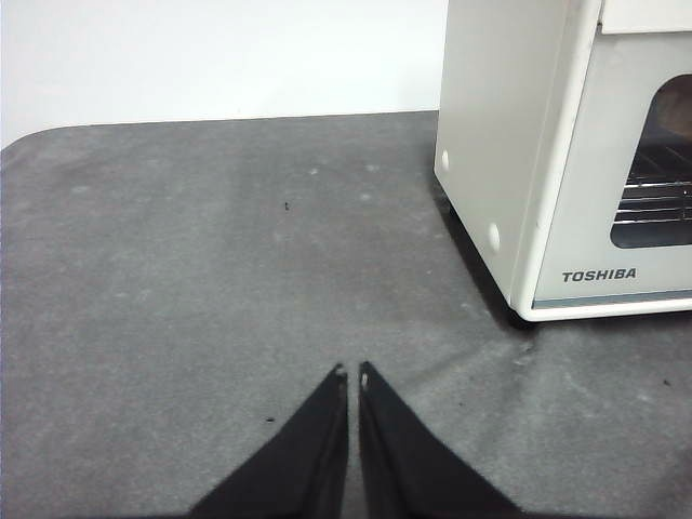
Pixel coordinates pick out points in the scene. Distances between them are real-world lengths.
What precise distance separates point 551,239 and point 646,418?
0.105 meters

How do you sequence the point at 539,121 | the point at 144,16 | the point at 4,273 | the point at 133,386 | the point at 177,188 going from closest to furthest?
the point at 539,121 → the point at 133,386 → the point at 4,273 → the point at 177,188 → the point at 144,16

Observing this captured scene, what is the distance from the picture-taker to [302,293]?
351 millimetres

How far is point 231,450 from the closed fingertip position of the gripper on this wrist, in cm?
14.3

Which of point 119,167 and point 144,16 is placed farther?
point 144,16

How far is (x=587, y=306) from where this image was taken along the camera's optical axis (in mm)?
279

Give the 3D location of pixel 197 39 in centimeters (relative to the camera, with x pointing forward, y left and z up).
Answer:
(63.3, 20.1, 28.4)

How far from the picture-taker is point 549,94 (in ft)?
0.723

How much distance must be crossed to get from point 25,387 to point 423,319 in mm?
239

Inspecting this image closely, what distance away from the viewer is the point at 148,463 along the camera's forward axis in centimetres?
23.8

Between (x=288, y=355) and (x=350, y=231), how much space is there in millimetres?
155

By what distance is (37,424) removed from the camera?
258 millimetres

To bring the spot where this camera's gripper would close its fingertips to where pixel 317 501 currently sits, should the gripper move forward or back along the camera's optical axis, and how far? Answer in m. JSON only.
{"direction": "back", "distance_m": 0.060}

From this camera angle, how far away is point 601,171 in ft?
0.759

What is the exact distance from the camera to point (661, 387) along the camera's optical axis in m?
0.272

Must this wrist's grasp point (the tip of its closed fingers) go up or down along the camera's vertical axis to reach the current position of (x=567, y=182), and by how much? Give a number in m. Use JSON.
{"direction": "up", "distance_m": 0.064}

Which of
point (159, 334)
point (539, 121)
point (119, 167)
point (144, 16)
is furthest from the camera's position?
point (144, 16)

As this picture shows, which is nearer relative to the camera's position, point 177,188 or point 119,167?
point 177,188

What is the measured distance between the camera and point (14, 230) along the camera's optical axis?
0.436 metres

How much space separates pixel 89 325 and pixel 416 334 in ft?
0.703

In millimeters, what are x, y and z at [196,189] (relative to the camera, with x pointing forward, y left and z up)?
(501, 161, 72)

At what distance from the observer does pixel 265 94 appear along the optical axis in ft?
2.231

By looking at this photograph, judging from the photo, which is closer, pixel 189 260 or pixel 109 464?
pixel 109 464

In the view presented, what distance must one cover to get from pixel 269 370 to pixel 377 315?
82 millimetres

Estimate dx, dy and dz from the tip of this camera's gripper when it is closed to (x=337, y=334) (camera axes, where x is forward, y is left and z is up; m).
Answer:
(0.180, 0.010, -0.021)

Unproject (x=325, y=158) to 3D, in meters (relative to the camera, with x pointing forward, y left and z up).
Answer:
(0.570, 0.033, 0.119)

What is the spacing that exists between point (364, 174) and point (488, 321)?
0.846 ft
